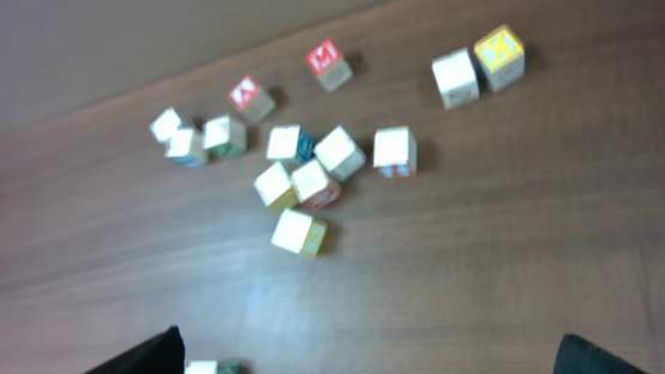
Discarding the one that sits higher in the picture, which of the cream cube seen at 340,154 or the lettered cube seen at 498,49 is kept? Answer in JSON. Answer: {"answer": "the cream cube"}
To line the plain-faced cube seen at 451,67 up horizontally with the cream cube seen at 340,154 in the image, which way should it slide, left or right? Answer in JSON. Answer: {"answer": "left"}
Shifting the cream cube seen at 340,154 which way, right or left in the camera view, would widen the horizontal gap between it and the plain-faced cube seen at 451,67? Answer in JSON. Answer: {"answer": "left"}
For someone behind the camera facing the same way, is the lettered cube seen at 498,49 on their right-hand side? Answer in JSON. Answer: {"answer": "yes"}
